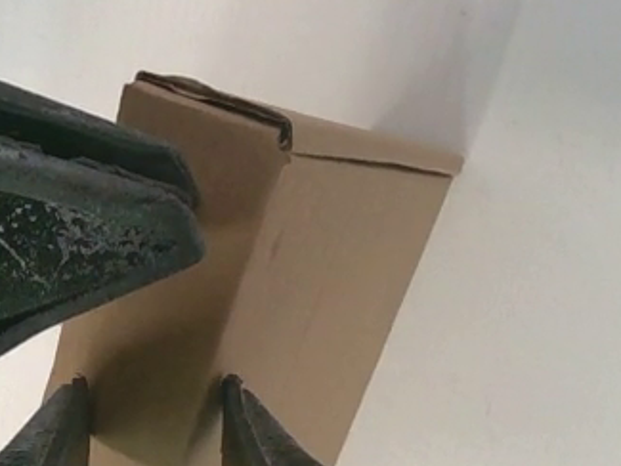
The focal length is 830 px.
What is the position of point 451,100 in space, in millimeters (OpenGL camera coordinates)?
(40, 38, -256)

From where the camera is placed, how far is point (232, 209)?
0.439 feet

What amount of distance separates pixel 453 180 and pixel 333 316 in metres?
0.08

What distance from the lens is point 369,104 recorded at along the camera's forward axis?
264 millimetres

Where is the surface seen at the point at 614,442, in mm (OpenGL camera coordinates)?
(83, -59, -243)

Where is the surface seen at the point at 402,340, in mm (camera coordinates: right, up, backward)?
(27, -34, -262)

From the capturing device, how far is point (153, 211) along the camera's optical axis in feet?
0.39

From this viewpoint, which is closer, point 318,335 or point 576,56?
point 318,335

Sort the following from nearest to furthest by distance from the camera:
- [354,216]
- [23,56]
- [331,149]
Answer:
[331,149] → [354,216] → [23,56]

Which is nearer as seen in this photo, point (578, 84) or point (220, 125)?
point (220, 125)

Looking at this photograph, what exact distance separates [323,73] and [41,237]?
0.17 meters

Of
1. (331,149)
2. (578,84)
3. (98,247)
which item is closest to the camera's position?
(98,247)

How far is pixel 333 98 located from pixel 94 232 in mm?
161

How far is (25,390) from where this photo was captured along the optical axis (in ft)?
1.04

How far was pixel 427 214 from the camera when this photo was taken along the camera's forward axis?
0.793 feet

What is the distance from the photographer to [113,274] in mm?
123

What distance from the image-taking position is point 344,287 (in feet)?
0.63

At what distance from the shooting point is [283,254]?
0.487 feet

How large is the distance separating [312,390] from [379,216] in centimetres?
4.5

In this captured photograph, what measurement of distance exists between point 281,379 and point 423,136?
11.0 cm

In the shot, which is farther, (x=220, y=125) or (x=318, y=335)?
(x=318, y=335)

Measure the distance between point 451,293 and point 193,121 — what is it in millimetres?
142

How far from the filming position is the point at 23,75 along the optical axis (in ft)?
1.02
